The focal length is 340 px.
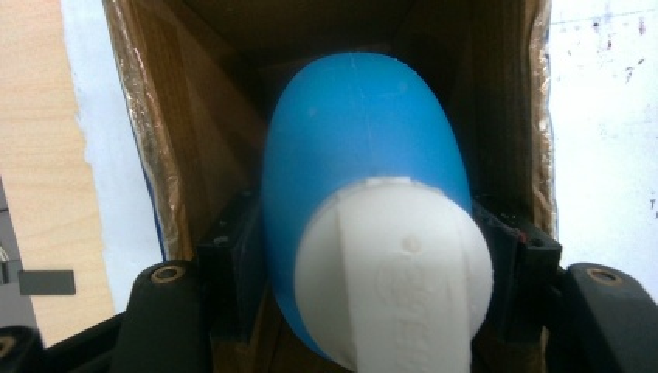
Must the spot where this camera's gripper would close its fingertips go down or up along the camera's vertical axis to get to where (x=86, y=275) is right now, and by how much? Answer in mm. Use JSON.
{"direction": "down", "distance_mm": 66}

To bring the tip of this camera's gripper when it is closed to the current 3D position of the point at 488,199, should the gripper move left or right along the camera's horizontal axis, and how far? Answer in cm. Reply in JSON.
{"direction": "right", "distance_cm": 2.9}

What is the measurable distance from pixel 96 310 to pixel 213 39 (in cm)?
25.2

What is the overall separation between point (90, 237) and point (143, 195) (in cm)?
6.3

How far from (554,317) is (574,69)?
9.35 inches

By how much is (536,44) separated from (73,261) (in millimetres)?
330

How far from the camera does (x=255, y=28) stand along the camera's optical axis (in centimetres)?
15.1

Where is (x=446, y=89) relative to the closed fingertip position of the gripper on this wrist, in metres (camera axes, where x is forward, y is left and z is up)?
(0.019, -0.036, 0.045)

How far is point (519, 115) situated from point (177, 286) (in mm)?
89

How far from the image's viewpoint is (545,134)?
8.0 cm

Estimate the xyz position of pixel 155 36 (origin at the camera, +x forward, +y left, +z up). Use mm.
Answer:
(90, 46, 41)

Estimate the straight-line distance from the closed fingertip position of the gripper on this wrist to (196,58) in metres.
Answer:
0.08

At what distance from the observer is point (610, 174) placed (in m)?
0.25

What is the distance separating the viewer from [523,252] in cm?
6.8

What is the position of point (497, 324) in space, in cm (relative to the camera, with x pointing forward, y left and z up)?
(7.8, -4.0, -3.2)

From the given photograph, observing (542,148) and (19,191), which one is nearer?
(542,148)

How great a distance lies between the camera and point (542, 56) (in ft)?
0.26

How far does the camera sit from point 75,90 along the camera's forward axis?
0.799 ft

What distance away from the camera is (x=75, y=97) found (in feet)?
0.81

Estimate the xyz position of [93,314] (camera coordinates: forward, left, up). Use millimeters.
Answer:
(273, 192, -105)

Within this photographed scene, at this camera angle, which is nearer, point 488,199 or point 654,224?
point 488,199

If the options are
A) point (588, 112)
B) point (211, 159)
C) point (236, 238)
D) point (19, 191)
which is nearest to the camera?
point (236, 238)

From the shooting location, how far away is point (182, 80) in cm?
10.3

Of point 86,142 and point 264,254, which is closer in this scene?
point 264,254

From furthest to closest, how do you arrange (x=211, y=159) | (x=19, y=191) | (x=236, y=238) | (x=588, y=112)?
(x=19, y=191) > (x=588, y=112) > (x=211, y=159) > (x=236, y=238)

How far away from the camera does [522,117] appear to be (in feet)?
0.28

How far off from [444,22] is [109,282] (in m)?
0.29
